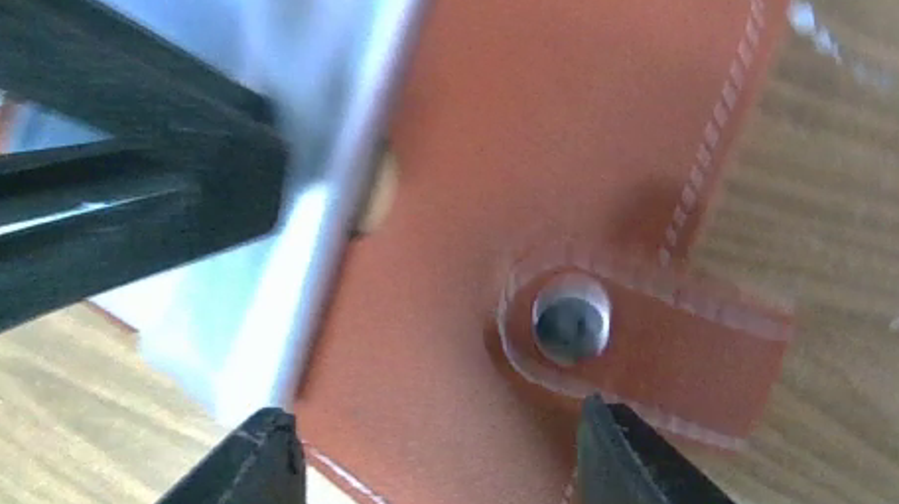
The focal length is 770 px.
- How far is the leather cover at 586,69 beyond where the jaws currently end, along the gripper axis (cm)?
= 4.7
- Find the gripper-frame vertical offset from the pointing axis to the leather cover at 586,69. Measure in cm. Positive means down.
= -3.4
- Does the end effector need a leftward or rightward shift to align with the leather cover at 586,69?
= right
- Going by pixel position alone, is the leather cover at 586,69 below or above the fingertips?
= above
